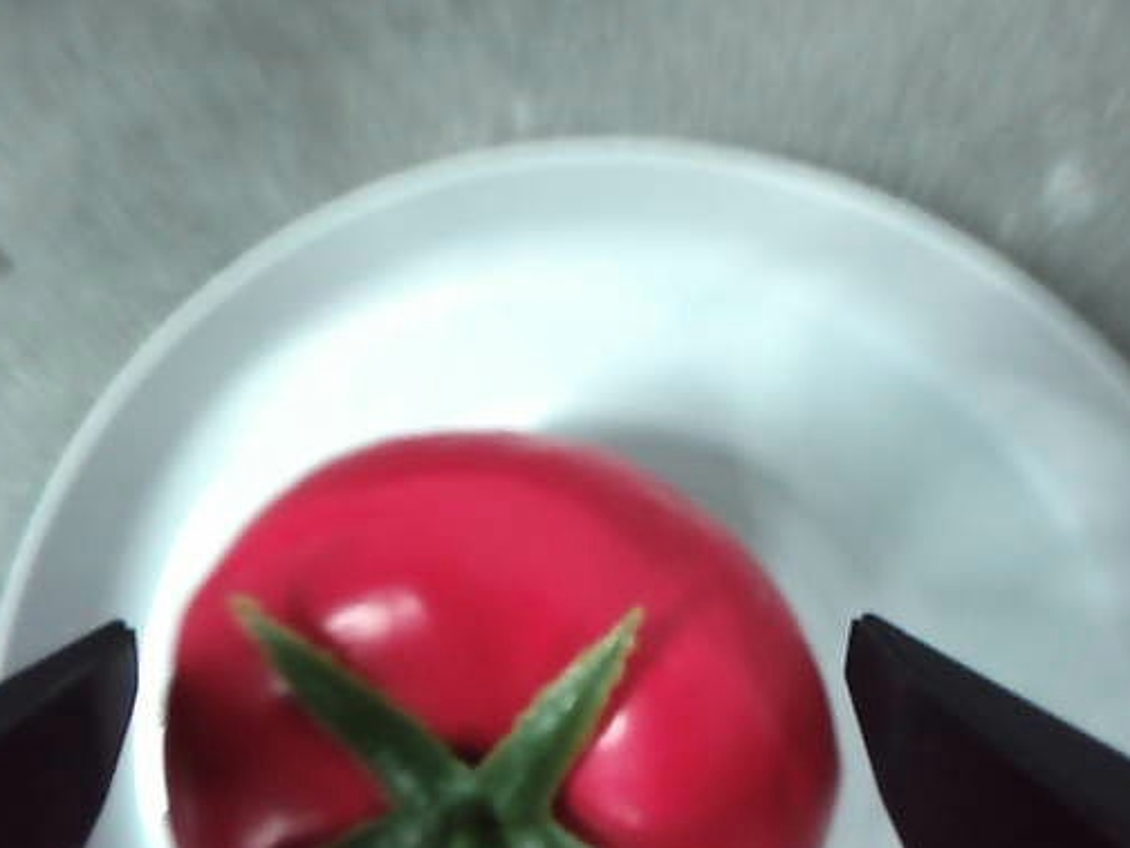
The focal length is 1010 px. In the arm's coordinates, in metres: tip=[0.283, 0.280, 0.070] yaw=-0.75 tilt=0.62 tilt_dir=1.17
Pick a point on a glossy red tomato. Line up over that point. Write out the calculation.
Glossy red tomato: at (498, 658)
Spot straight below the gripper: (501, 650)
Offset right in the image ≈ 0.005 m
Offset up in the image ≈ -0.001 m
Image right, in the arm's axes = (cos(yaw), sin(yaw)) = (cos(-0.75), sin(-0.75)) = (0.732, -0.682)
Image up, in the arm's axes = (-sin(yaw), cos(yaw)) = (0.682, 0.732)
Move = offset right * image right + offset up * image up = 0.005 * (0.732, -0.682) + (-0.001) * (0.682, 0.732) = (0.003, -0.004) m
Goal = tip + move = (0.283, 0.280) + (0.003, -0.004) = (0.286, 0.276) m
Length of the move = sqrt(0.003^2 + (-0.004)^2) = 0.005 m
Lined up already (within 0.02 m)? 0.005 < 0.02, so yes
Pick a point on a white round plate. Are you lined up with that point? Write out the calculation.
White round plate: at (655, 301)
Spot straight below the gripper: (501, 650)
Offset right in the image ≈ 0.017 m
Offset up in the image ≈ 0.053 m
Image right, in the arm's axes = (cos(yaw), sin(yaw)) = (cos(-0.75), sin(-0.75)) = (0.732, -0.682)
Image up, in the arm's axes = (-sin(yaw), cos(yaw)) = (0.682, 0.732)
Move = offset right * image right + offset up * image up = 0.017 * (0.732, -0.682) + 0.053 * (0.682, 0.732) = (0.049, 0.027) m
Goal = tip + move = (0.283, 0.280) + (0.049, 0.027) = (0.332, 0.307) m
Length of the move = sqrt(0.049^2 + 0.027^2) = 0.056 m
Lined up (within 0.02 m)? 0.056 >= 0.02, so no
